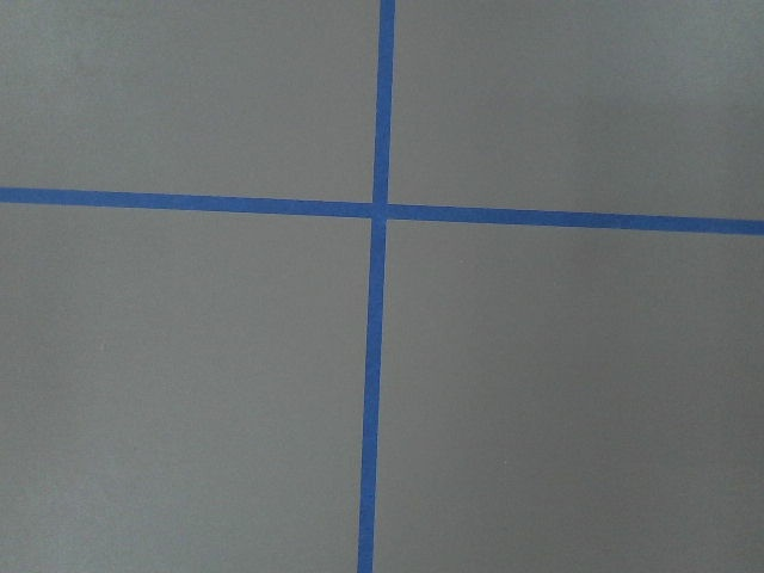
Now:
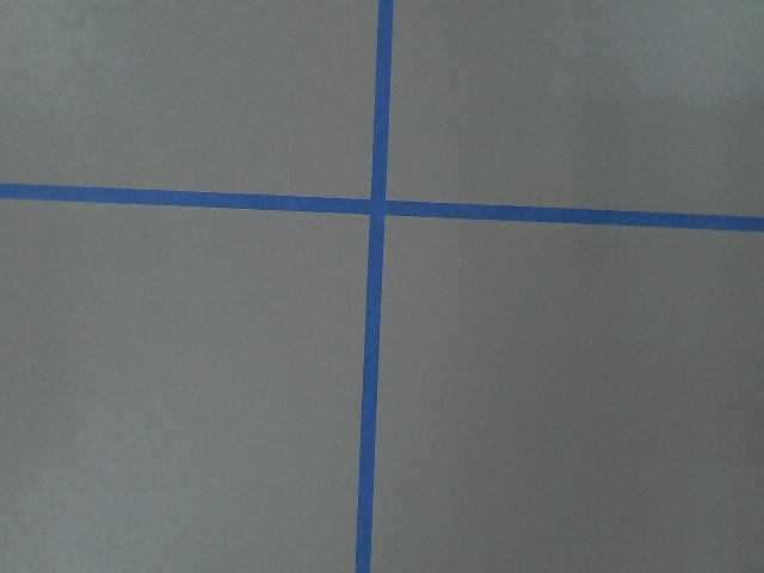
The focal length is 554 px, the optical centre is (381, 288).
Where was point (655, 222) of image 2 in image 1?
[658, 225]
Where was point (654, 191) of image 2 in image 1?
[657, 194]
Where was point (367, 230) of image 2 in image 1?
[368, 234]
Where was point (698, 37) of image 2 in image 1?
[702, 39]
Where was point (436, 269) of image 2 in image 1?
[438, 272]
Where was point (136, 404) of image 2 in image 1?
[138, 408]
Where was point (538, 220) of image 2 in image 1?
[541, 223]
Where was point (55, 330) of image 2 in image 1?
[56, 334]
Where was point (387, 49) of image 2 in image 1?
[389, 52]
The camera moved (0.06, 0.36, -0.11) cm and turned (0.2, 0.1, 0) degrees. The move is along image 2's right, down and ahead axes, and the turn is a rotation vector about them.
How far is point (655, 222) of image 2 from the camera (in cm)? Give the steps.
Match in image 1: (658, 225)
Lens distortion: small
Without the rotation = (658, 225) rotated by (-0.2, -0.1, 0) degrees = (657, 227)
Shift in y = 227 - 222 = 5 px, too small to triangulate
Estimated depth ≈ 37.0 cm
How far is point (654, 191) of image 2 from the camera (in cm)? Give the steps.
Match in image 1: (657, 194)
Lens distortion: small
Without the rotation = (657, 194) rotated by (-0.2, -0.1, 0) degrees = (656, 196)
Shift in y = 196 - 191 = 5 px, too small to triangulate
Estimated depth ≈ 37.0 cm
